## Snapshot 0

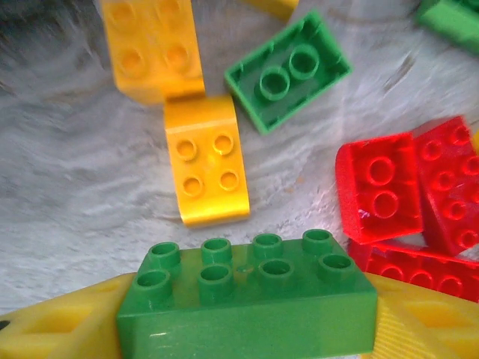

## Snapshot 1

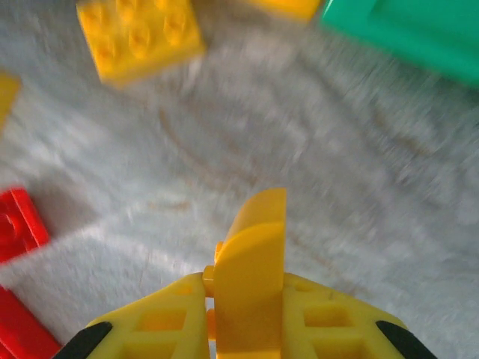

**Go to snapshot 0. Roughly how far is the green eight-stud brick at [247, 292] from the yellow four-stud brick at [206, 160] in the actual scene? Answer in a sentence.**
That's roughly 67mm.

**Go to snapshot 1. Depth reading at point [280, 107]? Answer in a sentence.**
It's about 143mm away.

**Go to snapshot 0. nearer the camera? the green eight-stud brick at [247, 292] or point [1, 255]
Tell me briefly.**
Should be the green eight-stud brick at [247, 292].

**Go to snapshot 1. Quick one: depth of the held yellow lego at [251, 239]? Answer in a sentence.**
Its depth is about 75mm.

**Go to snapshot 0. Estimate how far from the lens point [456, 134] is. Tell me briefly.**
138mm or so.

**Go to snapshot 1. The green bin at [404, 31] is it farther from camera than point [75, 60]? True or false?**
false

